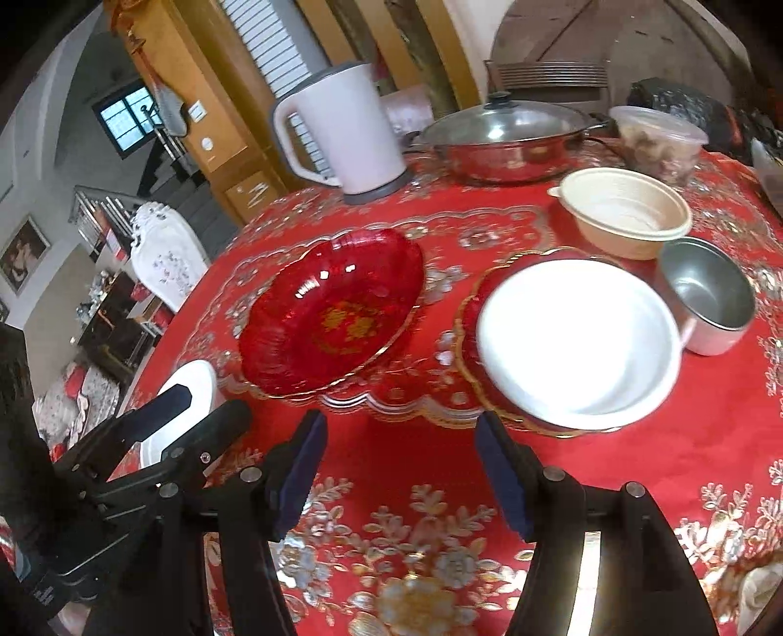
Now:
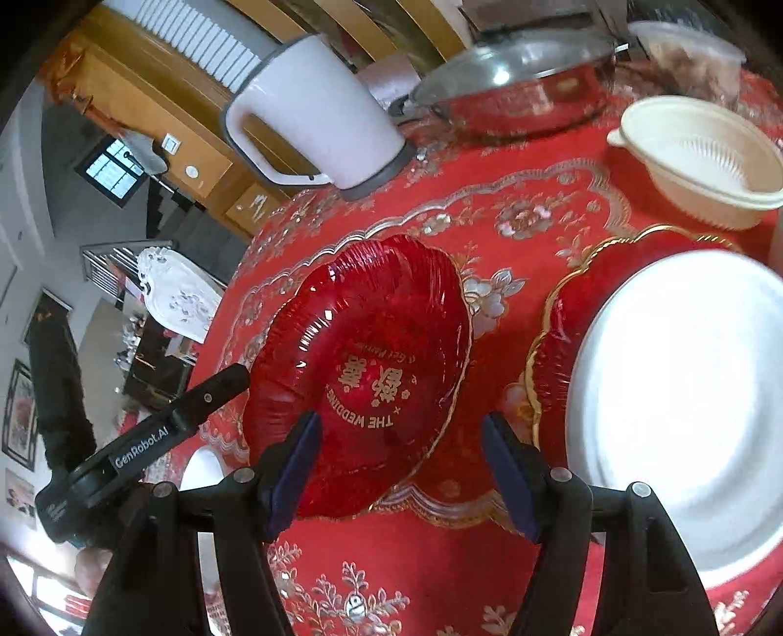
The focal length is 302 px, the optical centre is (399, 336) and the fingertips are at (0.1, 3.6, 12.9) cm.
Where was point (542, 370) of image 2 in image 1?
[466, 315]
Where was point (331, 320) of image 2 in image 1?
[325, 281]
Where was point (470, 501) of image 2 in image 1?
[409, 402]
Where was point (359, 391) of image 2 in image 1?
[336, 331]
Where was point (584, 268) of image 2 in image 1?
[506, 265]
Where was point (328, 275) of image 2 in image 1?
[329, 248]
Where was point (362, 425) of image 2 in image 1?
[335, 353]
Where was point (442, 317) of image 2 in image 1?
[409, 288]
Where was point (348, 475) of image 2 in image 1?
[319, 383]
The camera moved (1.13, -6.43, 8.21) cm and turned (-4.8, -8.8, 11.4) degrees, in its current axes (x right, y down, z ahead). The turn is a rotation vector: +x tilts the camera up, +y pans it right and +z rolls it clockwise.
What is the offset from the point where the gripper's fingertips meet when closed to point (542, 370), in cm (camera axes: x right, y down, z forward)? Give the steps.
Match in image 1: (466, 315)
Lens distortion: small
With the camera's turn undone = (466, 315) rotated by (4.8, 8.8, -11.4) degrees = (509, 269)
Shift in y = 269 - 370 = -101 px
Pixels from centre = 269 - 336 = -67 px
Depth = (focal length × move down - pixels from centre × move ahead) / shift = (302 × (-6.43) - (-67) × 8.21) / (-101) = (-1941.86 - (-550.07)) / (-101) = -1391.79 / (-101) = 13.8 cm
Right of the camera ≈ 7.2 cm
Down from the camera ≈ 1.7 cm
From the fingertips = (right, down, depth) - fingertips = (7.2, 1.7, 13.8) - (0.1, 3.6, 12.9) = (7.1, -1.9, 0.9) cm
Is that point where the fingertips would close? no
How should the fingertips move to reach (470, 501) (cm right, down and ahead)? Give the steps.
Match in image 1: (409, 402)
Lens distortion: too large to triangulate
Estimated depth ≈ 14.4 cm
Right of the camera ≈ 3.9 cm
Down from the camera ≈ 9.0 cm
From the fingertips = (right, down, depth) - fingertips = (3.9, 9.0, 14.4) - (0.1, 3.6, 12.9) = (3.8, 5.4, 1.5) cm
Is that point where the fingertips would close? no
